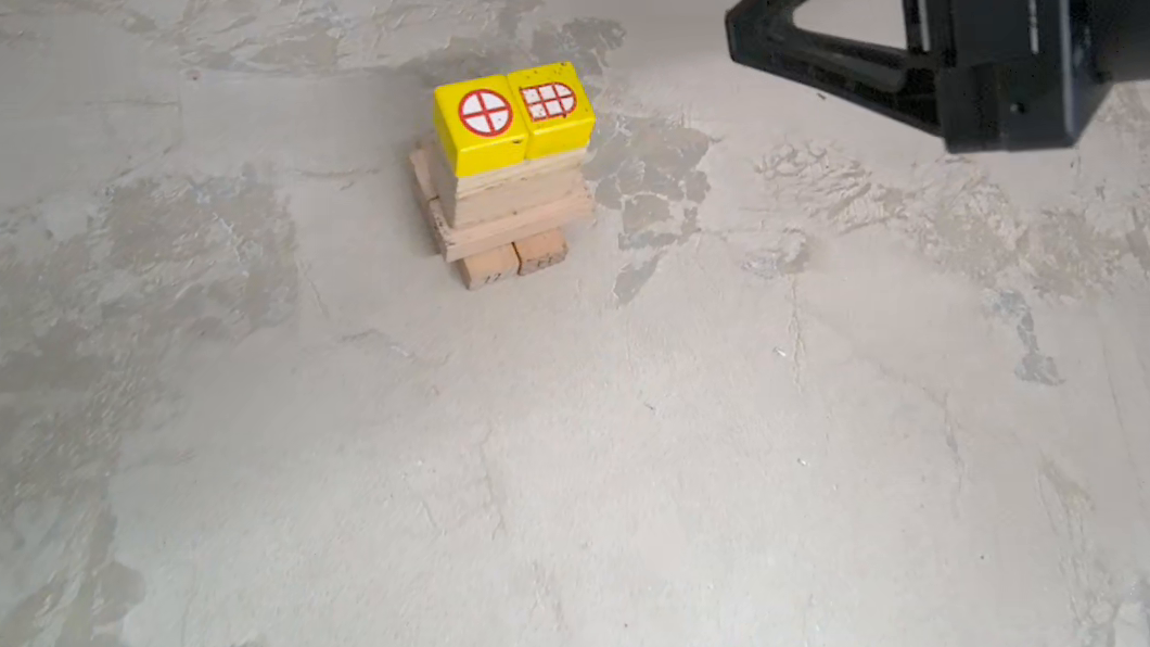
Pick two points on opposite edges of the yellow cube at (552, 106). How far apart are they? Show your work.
Real size ~ 3.4 cm
Endpoints: (542, 67), (565, 151)
Size in pixels = sqrt((565 - 542)**2 + (151 - 67)**2) = 87 px
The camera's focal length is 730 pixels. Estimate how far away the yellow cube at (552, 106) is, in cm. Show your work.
Depth = focal length * real size / size in pixels = 730 * 3.4 / 87 = 28.5 cm
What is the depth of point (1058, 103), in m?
0.15
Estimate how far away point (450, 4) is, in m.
0.42
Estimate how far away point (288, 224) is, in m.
0.34
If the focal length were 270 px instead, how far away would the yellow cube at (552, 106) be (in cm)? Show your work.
Depth = focal length * real size / size in pixels = 270 * 3.4 / 87 = 10.6 cm
